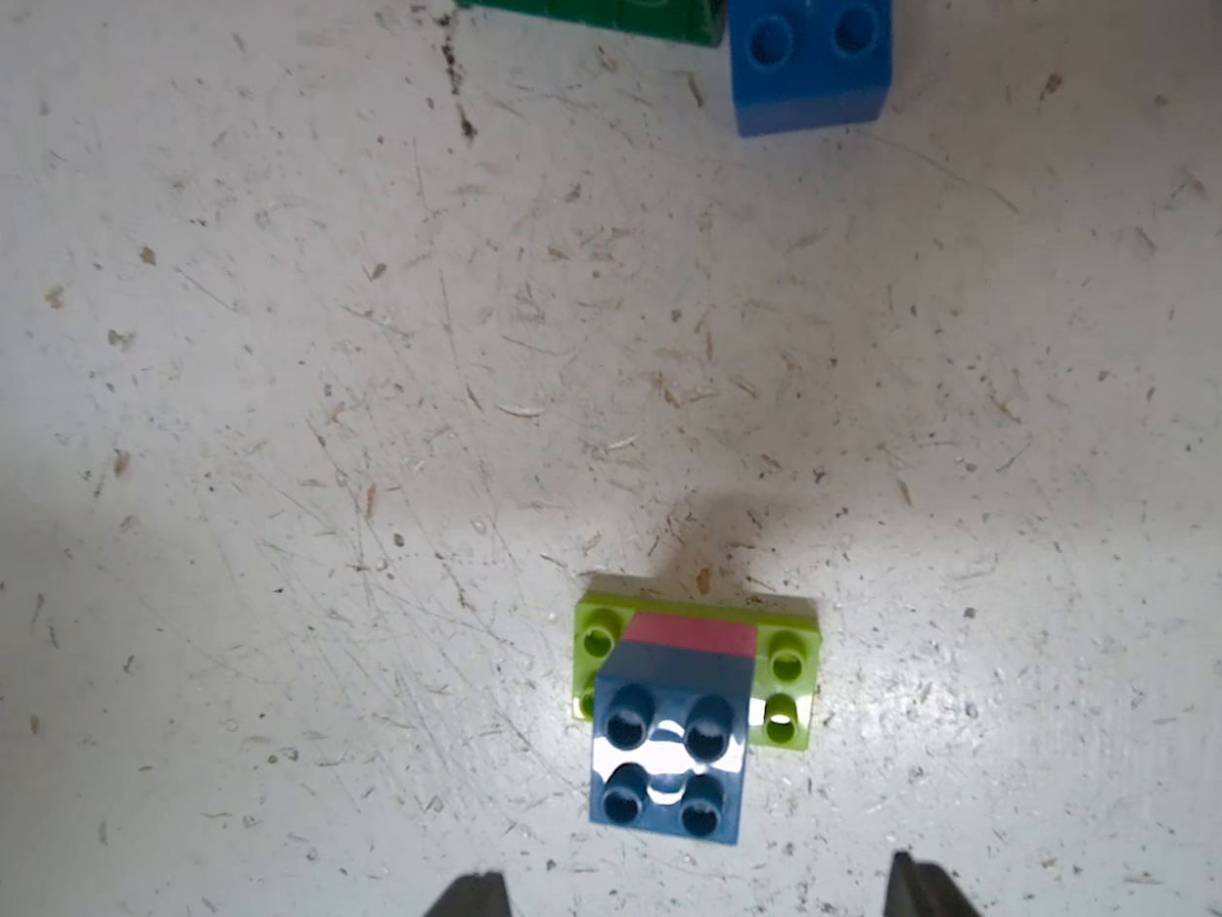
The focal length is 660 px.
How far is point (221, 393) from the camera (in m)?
0.183
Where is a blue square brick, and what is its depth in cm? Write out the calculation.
Position in the image: (811, 17)
Endpoints: (731, 51), (892, 49)
Apparent span = √((892 - 731)² + (51 - 49)²) = 161 px
True span ≈ 3.2 cm
Depth = focal length × true span / apparent span = 660 × 3.2 / 161 = 13.1 cm
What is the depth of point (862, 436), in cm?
16.7
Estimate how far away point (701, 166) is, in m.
0.159
